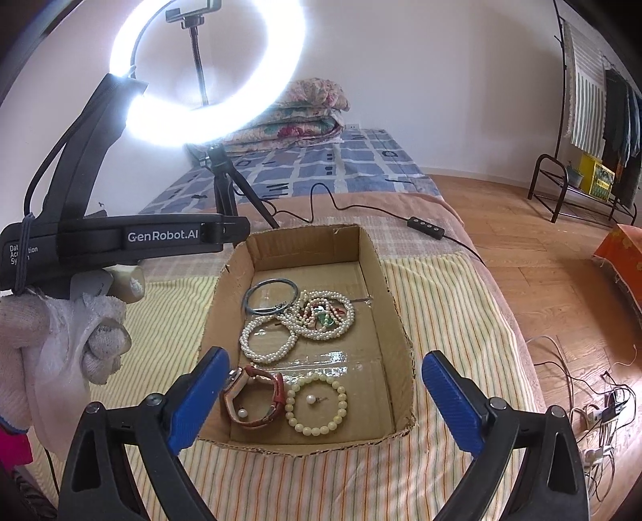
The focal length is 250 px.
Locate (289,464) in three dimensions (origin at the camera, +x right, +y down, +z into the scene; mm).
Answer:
(-30, 163, 171)

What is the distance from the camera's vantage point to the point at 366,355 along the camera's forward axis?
0.243 m

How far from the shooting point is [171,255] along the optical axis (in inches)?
3.69

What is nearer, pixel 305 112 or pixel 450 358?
pixel 450 358

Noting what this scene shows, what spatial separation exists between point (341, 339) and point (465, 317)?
0.508ft

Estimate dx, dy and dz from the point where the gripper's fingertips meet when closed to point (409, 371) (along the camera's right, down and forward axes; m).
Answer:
(0.065, 0.034, 0.041)

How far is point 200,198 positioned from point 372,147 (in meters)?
0.721

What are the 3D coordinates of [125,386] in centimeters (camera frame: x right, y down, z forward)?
(-25.9, 14.2, 22.1)

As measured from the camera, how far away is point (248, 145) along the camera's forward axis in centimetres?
97.9

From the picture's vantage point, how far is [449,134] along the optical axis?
126.9 centimetres

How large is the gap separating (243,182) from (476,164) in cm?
172.4

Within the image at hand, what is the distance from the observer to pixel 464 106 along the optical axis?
1.104 metres

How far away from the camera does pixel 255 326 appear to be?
0.914 feet

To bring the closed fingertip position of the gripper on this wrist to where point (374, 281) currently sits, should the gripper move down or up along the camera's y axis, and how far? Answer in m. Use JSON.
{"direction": "up", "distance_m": 0.034}

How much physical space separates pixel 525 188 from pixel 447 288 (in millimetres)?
1940

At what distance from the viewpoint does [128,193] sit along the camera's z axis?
65.1 centimetres

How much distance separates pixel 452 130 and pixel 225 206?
63.19 inches

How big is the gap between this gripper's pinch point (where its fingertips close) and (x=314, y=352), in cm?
13.0

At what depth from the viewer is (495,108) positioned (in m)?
1.040

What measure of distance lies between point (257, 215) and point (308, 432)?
1.406ft

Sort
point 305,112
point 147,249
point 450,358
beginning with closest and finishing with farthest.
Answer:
point 147,249 → point 450,358 → point 305,112

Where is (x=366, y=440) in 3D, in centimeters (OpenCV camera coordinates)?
(3.7, 13.8, 17.6)

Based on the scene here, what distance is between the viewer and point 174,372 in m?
0.242

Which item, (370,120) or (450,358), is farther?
(370,120)

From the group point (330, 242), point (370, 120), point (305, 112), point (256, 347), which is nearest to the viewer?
point (256, 347)

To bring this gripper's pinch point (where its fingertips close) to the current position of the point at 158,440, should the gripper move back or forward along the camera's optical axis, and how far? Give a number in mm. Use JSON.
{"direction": "back", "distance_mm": 83}

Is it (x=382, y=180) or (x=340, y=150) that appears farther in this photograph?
(x=340, y=150)
